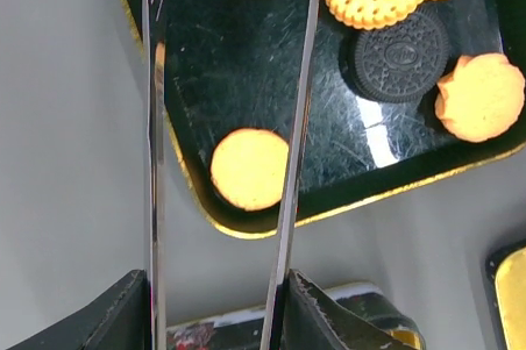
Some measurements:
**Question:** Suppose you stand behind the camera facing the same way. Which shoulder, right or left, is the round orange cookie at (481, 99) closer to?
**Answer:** right

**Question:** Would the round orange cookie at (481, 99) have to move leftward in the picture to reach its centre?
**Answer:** yes

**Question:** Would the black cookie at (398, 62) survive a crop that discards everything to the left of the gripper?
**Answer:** yes

